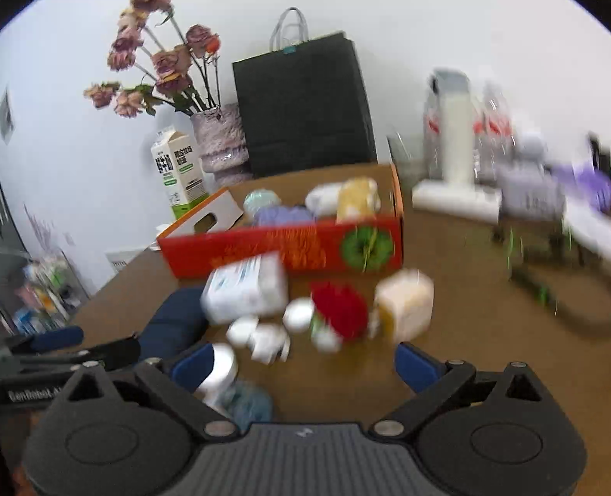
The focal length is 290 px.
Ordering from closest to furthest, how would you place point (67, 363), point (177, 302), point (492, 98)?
point (67, 363), point (177, 302), point (492, 98)

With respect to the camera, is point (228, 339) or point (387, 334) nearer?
point (387, 334)

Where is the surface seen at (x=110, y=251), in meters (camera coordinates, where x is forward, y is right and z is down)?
(1.137, -0.918, -0.007)

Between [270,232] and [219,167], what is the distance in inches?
14.26

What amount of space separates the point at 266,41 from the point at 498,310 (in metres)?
0.679

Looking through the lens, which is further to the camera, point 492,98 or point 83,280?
point 83,280

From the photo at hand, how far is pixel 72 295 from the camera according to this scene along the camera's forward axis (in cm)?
149.0

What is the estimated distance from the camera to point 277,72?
489mm

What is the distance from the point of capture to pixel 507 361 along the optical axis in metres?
0.176

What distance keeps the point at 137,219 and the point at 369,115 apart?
0.893 metres

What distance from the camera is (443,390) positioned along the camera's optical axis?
0.219ft

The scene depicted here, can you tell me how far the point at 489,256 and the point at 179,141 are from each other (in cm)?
62.1

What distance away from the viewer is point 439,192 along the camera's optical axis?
1.406ft

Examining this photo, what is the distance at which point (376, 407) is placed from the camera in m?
0.177

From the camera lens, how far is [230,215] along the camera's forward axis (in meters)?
0.550

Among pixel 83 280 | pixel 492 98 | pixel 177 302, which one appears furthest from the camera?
pixel 83 280

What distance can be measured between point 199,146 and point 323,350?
55.2cm

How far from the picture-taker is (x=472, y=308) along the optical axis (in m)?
0.237

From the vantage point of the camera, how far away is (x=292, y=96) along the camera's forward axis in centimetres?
50.4

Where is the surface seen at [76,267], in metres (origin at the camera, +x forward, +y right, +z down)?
(1.347, -1.395, 0.080)

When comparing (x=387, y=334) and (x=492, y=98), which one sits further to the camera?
(x=492, y=98)

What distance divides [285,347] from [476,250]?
0.849ft

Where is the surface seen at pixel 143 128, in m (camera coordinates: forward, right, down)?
(0.758, -0.509, -0.394)
